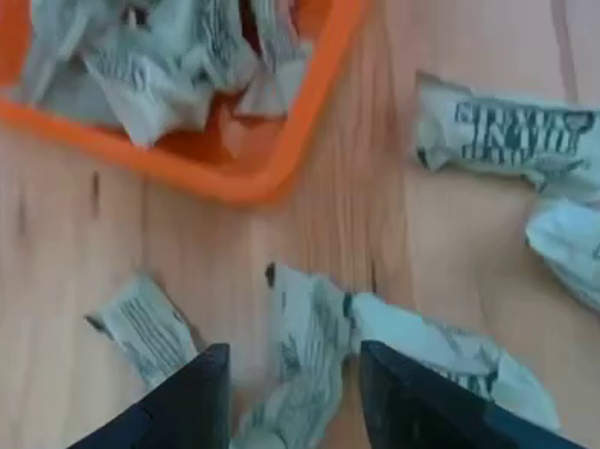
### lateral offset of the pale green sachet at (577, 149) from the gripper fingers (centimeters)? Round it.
7 cm to the right

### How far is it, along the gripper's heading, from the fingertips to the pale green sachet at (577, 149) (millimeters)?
around 29 mm

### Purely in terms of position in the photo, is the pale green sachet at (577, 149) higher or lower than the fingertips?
higher

